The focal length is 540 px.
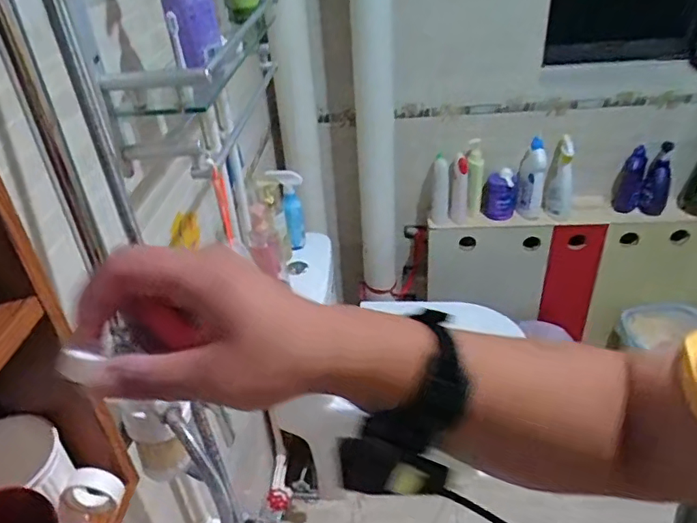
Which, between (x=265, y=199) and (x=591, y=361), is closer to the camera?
(x=591, y=361)

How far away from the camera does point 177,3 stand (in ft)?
2.11

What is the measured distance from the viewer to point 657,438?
0.35 meters

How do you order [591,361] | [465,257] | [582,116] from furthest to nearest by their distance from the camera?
[465,257] → [582,116] → [591,361]

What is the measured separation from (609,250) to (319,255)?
0.90 m

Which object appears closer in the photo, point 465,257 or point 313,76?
point 313,76

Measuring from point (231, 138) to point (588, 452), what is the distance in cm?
95.8

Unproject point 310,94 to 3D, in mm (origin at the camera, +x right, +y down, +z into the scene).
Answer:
(-110, -474, 1538)

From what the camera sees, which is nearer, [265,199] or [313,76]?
[265,199]

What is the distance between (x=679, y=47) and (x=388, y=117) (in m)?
0.80

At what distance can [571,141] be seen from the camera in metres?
1.52

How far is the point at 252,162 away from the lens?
1.36 m

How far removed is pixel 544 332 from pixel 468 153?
2.210 ft

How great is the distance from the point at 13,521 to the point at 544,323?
1711 millimetres

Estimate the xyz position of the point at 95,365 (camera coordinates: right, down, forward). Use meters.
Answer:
(-0.123, 0.051, 0.257)

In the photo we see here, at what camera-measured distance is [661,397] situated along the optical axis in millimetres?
354

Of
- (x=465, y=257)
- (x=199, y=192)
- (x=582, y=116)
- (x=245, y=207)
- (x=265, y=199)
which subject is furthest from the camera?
(x=465, y=257)

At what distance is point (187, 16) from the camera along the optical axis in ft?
2.14

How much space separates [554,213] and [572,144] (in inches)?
8.95

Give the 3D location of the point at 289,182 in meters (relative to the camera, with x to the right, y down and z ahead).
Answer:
(-0.150, -0.198, 1.355)

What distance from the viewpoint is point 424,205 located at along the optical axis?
1803mm

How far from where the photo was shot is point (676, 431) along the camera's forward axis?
0.35 meters

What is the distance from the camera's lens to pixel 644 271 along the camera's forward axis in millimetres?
1748
